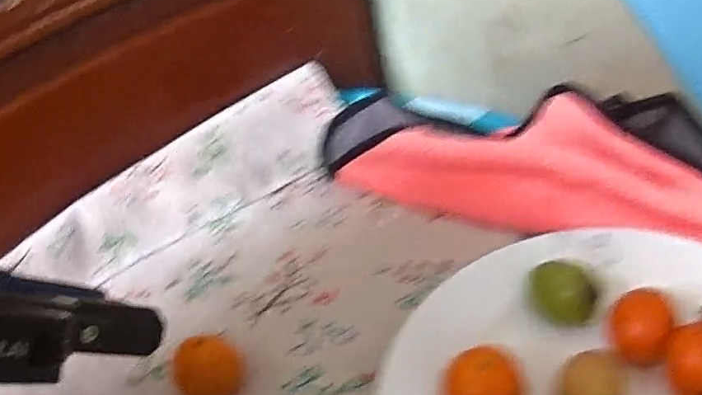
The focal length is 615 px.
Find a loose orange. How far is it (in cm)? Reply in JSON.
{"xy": [205, 368], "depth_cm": 26.3}
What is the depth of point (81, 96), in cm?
36.5
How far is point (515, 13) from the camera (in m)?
0.38
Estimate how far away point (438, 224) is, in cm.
34.2
